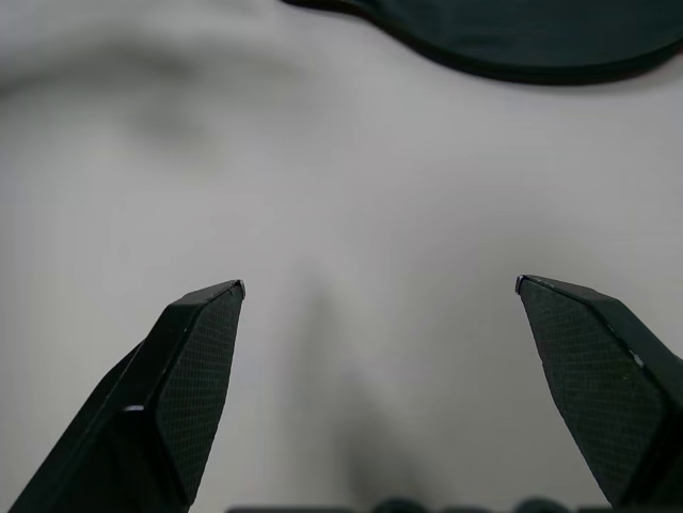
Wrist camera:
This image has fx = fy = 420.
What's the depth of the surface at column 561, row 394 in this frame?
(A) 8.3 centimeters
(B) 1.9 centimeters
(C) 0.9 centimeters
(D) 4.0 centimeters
(A) 8.3 centimeters
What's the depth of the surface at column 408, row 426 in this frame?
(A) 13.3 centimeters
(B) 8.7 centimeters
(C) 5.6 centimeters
(A) 13.3 centimeters
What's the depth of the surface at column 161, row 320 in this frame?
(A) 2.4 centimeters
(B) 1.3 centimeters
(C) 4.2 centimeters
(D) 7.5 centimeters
(D) 7.5 centimeters
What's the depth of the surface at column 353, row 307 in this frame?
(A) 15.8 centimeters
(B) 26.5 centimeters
(A) 15.8 centimeters
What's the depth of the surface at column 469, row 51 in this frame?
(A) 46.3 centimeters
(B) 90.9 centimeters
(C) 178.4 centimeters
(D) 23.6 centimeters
(D) 23.6 centimeters
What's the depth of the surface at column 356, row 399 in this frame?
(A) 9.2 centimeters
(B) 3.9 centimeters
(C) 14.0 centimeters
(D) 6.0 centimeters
(C) 14.0 centimeters
